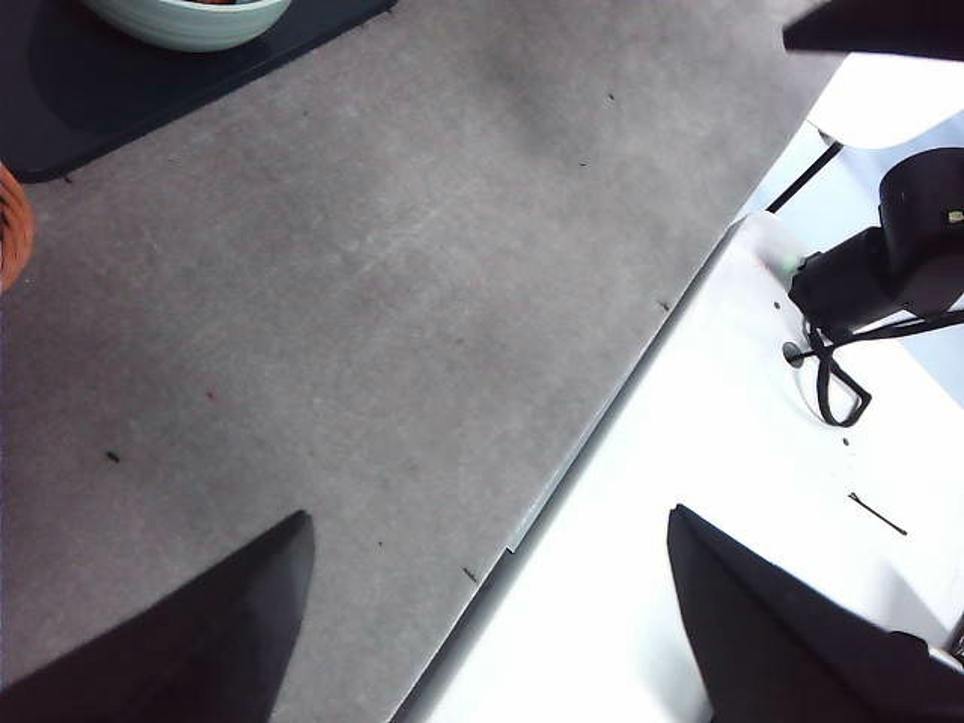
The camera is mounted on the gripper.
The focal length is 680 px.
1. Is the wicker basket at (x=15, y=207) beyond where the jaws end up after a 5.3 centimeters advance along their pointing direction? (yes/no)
Yes
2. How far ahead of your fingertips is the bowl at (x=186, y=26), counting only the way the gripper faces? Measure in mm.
Approximately 216 millimeters
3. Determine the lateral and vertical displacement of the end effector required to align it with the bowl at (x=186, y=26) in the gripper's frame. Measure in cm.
13 centimeters left; 10 centimeters up
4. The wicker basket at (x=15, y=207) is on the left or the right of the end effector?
Left
